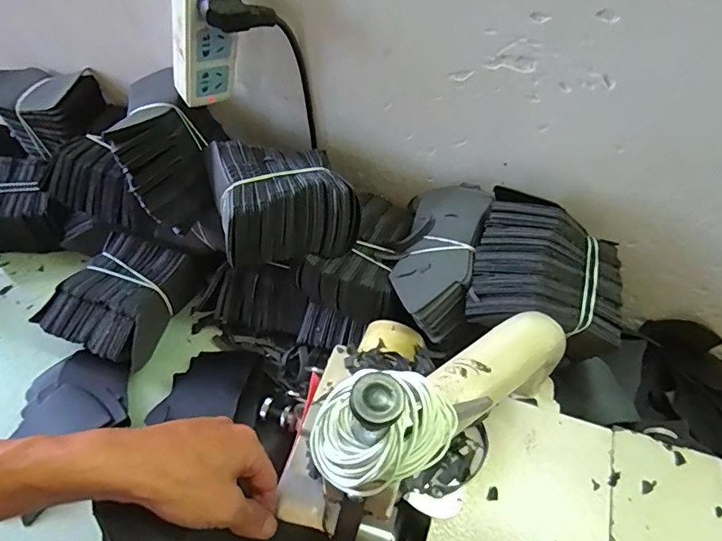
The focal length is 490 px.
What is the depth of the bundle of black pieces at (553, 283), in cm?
44.2
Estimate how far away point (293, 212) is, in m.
0.468
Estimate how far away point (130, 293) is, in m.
0.565
